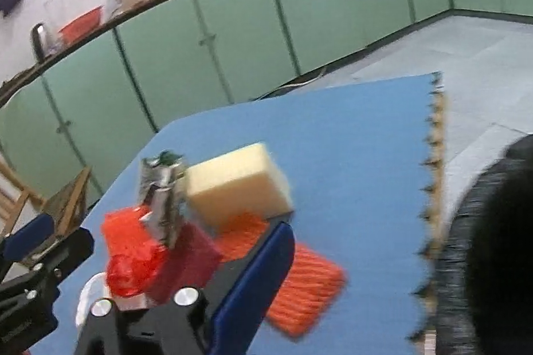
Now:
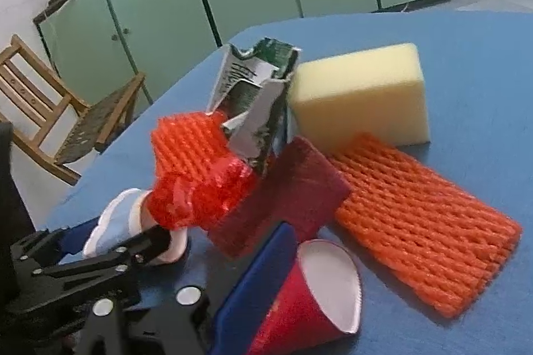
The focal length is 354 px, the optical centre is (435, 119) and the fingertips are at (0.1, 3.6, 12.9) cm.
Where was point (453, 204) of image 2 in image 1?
[294, 257]
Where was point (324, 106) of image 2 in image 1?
[209, 196]
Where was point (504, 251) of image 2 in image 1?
[330, 286]
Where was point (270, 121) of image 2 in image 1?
[165, 215]
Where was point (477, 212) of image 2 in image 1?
[308, 261]
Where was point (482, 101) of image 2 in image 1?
[335, 171]
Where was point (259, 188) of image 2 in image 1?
[171, 258]
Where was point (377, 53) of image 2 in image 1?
[238, 153]
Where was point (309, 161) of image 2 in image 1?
[196, 238]
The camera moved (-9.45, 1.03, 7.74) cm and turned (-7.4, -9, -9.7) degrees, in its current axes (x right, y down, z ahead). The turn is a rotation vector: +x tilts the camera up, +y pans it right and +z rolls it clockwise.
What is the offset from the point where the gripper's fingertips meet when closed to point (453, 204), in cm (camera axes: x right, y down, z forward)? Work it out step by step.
In image 1: (294, 257)
Lens distortion: too large to triangulate
Depth by eye ≈ 20.3 cm
Right of the camera = (x - centre x) * depth / focal length = (453 - 435) * 20.3 / 354 = 1.0 cm
Down from the camera = (y - centre y) * depth / focal length = (204 - 119) * 20.3 / 354 = 4.9 cm
Offset = (right, down, depth) - fingertips = (1.0, 4.9, 20.3) - (0.1, 3.6, 12.9) = (0.9, 1.3, 7.4) cm
Is that point where the fingertips would close? no
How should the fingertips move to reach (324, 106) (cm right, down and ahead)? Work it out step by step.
In image 1: (209, 196)
Lens distortion: too large to triangulate
Depth by eye ≈ 22.2 cm
Right of the camera ≈ -7.2 cm
Down from the camera ≈ -0.8 cm
Offset = (right, down, depth) - fingertips = (-7.2, -0.8, 22.2) - (0.1, 3.6, 12.9) = (-7.3, -4.4, 9.3) cm
Is that point where the fingertips would close? no
